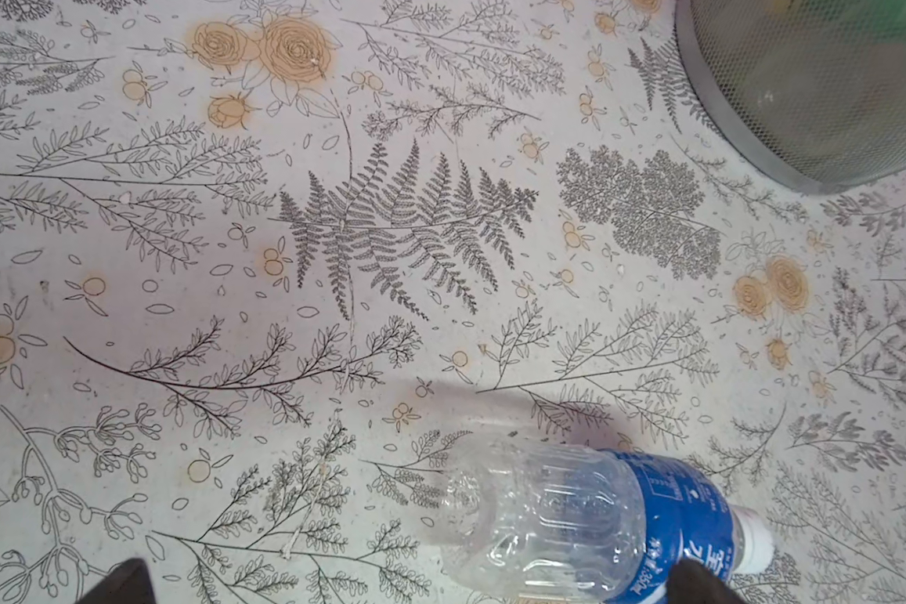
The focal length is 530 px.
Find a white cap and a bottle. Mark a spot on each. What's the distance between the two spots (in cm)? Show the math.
White cap: pixel (757, 536), depth ≈ 25.2 cm
Bottle: pixel (558, 520), depth ≈ 21.4 cm
Gap across the image ≈ 10.9 cm
Depth gap = 25.2 - 21.4 = 3.8 cm
Distance = √(gap across the image² + depth gap²) = √(10.9² + 3.8²) = 11.5 cm
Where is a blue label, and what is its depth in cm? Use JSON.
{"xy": [689, 520], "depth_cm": 22.0}
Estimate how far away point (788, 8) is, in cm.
33.4
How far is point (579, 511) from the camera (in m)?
0.22
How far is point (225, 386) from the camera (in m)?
0.24
